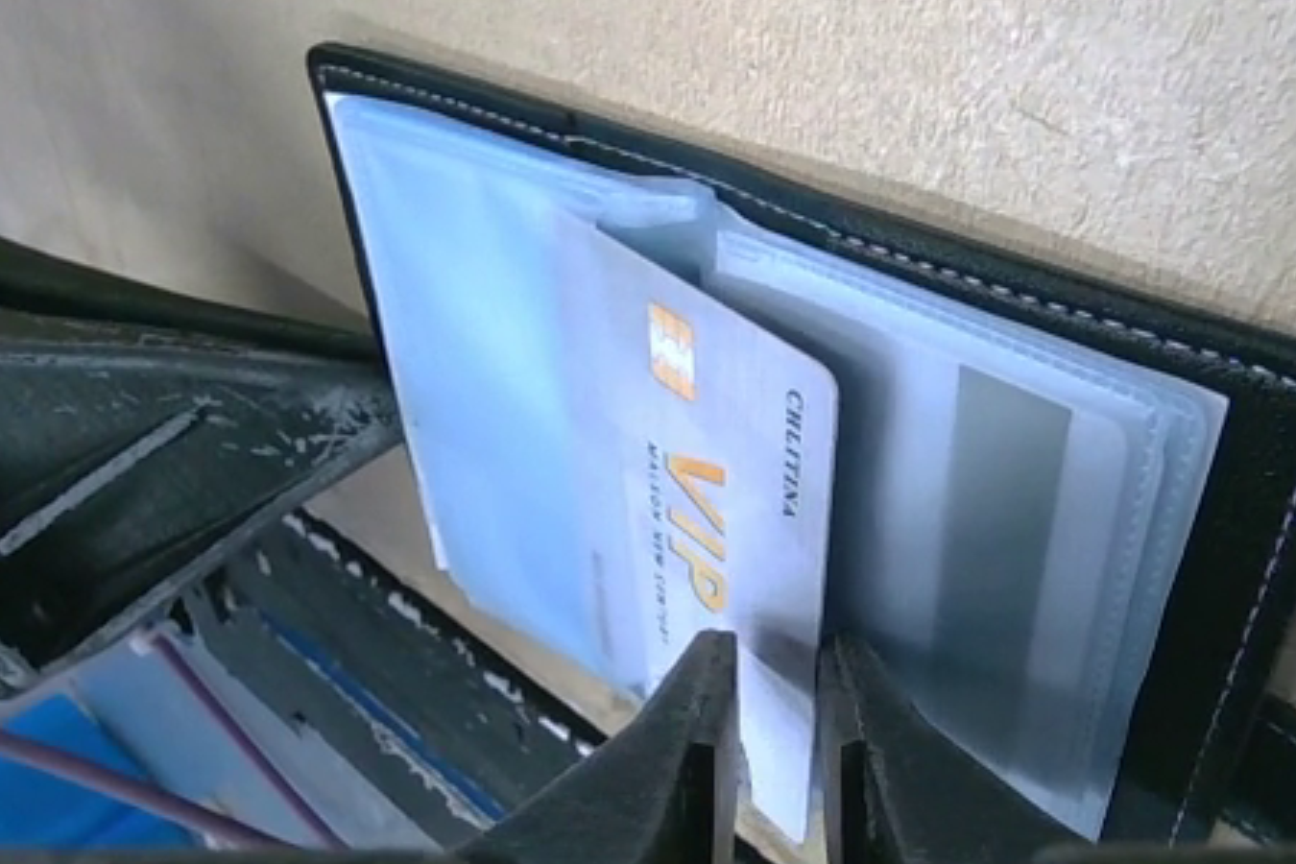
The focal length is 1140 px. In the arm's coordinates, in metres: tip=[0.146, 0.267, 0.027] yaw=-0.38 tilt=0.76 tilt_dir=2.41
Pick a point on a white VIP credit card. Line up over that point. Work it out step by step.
White VIP credit card: at (712, 516)
Where the gripper would land: (807, 628)
Gap right in the picture ≈ -0.018 m
Gap up in the picture ≈ 0.010 m
Picture right, in the arm's axes = (cos(yaw), sin(yaw)) = (cos(-0.38), sin(-0.38)) = (0.929, -0.371)
Picture up, in the arm's axes = (-sin(yaw), cos(yaw)) = (0.371, 0.929)
Move = gap right · picture right + gap up · picture up = -0.018 · (0.929, -0.371) + 0.010 · (0.371, 0.929) = (-0.013, 0.016) m
New position = tip + move = (0.146, 0.267) + (-0.013, 0.016) = (0.133, 0.283) m
Distance to move = √((-0.013)² + 0.016²) = 0.021 m
Lined up already (within 0.02 m)? 0.021 ≥ 0.02, so no
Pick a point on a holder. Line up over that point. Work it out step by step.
Holder: at (1231, 545)
Where the gripper would land: (807, 628)
Gap right in the picture ≈ 0.048 m
Gap up in the picture ≈ 0.035 m
Picture right, in the arm's axes = (cos(yaw), sin(yaw)) = (cos(-0.38), sin(-0.38)) = (0.929, -0.371)
Picture up, in the arm's axes = (-sin(yaw), cos(yaw)) = (0.371, 0.929)
Move = gap right · picture right + gap up · picture up = 0.048 · (0.929, -0.371) + 0.035 · (0.371, 0.929) = (0.058, 0.015) m
New position = tip + move = (0.146, 0.267) + (0.058, 0.015) = (0.204, 0.282) m
Distance to move = √(0.058² + 0.015²) = 0.060 m
Lined up already (within 0.02 m)? 0.060 ≥ 0.02, so no
